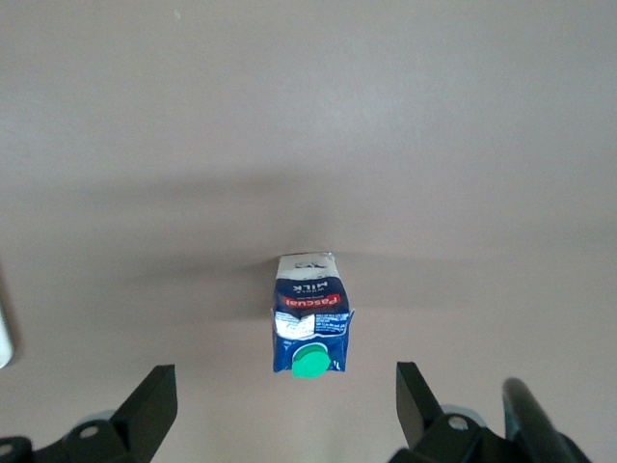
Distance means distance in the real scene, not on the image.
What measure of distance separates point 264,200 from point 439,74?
26.7 centimetres

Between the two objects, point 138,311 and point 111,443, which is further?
point 138,311

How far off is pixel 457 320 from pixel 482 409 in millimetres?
163

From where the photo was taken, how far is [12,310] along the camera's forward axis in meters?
0.516

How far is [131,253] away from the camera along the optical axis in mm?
501

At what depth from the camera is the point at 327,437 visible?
1.913ft

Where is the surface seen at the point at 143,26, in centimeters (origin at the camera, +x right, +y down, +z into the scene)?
(-19.7, -24.2, 43.3)

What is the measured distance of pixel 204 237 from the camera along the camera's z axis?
498 mm

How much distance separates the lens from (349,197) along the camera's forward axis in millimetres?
490

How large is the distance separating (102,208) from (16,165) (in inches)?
4.52

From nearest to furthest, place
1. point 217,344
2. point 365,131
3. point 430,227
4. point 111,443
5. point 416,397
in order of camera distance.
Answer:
point 111,443
point 416,397
point 365,131
point 430,227
point 217,344

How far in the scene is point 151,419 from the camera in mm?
127

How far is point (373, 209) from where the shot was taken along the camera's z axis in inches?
19.49

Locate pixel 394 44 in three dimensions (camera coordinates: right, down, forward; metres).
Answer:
(0.101, -0.226, 0.445)

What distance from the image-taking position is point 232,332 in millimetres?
533

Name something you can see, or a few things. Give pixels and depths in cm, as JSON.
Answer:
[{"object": "milk", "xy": [311, 323], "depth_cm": 30.2}]

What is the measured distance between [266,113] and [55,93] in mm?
257

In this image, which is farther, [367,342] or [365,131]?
[367,342]
